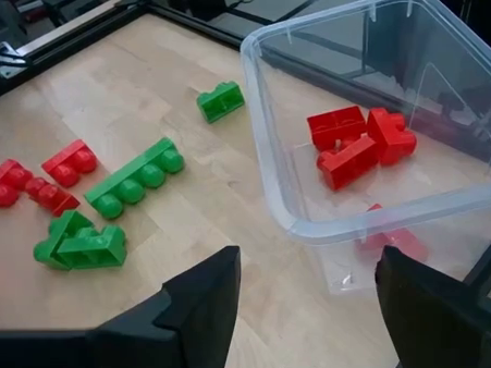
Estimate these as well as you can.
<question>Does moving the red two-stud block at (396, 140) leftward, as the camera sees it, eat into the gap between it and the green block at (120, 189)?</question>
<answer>yes</answer>
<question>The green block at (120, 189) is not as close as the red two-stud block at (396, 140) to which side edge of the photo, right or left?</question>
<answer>right</answer>
